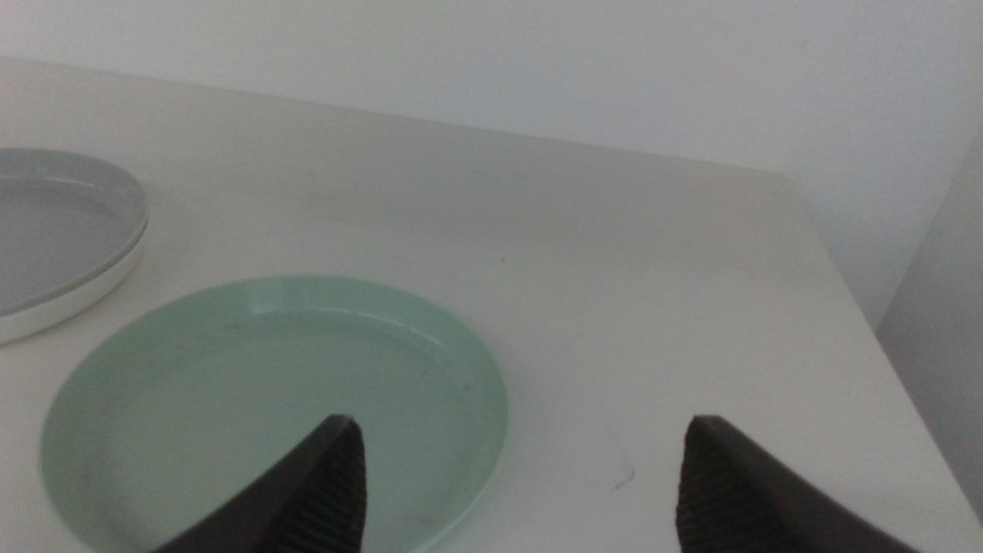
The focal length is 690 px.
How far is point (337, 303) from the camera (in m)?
0.378
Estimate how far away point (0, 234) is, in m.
0.406
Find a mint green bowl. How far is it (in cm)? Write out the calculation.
Pixel: (263, 407)
Opposite edges: (48, 414), (507, 414)
Span in pixels = 507 - 48 = 459 px
Physical span ~ 19.2 cm
Depth = focal length * physical span / span in pixels = 690 * 19.2 / 459 = 28.9 cm
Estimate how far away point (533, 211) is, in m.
0.512
